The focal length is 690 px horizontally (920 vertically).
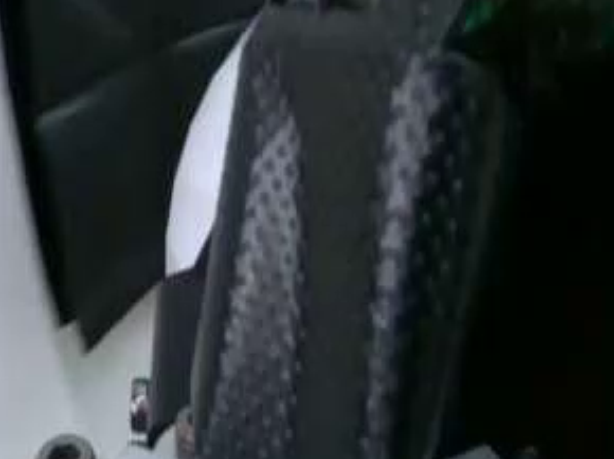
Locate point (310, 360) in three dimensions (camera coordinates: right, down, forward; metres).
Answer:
(0.000, 0.011, 0.080)

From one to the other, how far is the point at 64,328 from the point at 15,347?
0.035m

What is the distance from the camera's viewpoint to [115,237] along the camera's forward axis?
40.1 centimetres

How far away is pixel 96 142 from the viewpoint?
0.375 meters

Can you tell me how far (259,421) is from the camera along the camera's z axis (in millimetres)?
82

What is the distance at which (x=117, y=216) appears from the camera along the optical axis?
39.9 cm

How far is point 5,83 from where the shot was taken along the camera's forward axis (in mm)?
370

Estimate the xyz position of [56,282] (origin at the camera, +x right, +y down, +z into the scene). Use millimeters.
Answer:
(-154, 24, 403)

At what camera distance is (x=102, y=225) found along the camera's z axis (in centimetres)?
39.1

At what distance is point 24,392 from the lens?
0.420 metres

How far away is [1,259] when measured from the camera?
38.9 centimetres

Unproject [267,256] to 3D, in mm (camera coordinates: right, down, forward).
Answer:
(-5, 3, 82)

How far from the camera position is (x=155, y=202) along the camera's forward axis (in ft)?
1.368
